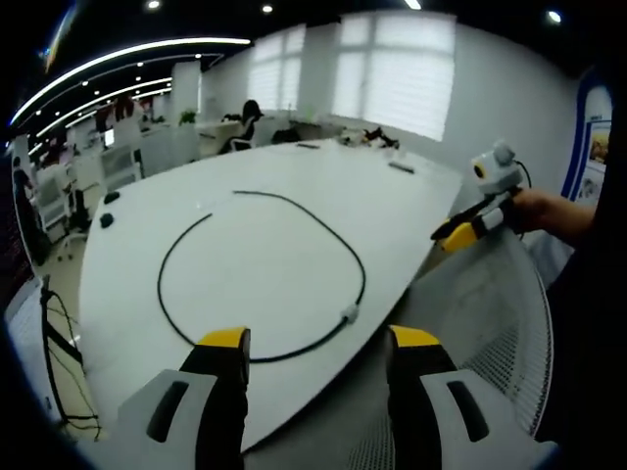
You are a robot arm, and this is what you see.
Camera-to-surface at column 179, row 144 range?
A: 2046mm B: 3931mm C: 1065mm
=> C
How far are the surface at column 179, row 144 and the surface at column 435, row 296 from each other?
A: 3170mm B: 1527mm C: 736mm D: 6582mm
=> B
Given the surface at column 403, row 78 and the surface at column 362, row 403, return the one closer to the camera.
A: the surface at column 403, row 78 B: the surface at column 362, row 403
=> B
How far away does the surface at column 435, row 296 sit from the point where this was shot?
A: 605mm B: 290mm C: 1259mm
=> B
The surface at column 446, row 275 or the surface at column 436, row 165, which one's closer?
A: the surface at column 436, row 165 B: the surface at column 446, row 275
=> B
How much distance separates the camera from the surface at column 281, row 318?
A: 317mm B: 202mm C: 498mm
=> A
